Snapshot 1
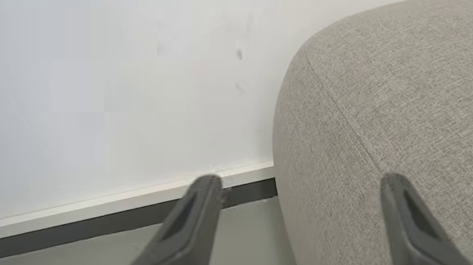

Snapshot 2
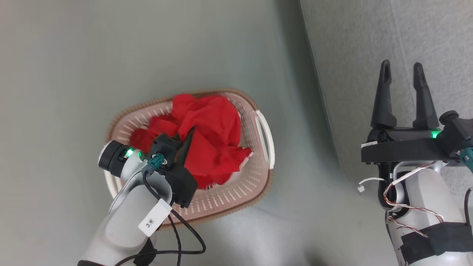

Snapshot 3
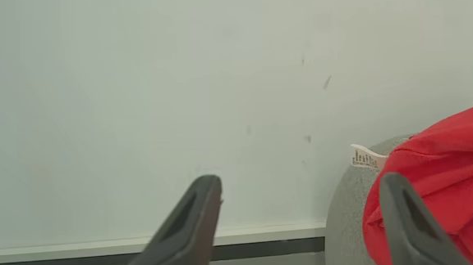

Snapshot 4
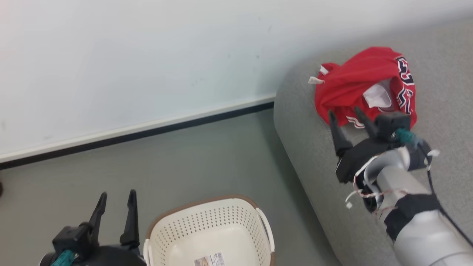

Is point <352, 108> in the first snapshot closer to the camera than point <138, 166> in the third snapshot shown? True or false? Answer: true
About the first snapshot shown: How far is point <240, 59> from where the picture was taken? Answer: 528 mm
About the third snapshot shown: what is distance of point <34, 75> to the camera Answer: 613 mm
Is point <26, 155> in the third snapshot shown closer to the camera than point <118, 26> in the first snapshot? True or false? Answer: false
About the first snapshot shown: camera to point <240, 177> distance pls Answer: 611 mm
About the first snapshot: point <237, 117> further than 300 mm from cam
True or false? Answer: true
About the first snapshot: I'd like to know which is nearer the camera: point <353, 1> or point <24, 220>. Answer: point <353, 1>
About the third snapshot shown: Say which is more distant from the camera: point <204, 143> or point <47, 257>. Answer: point <47, 257>
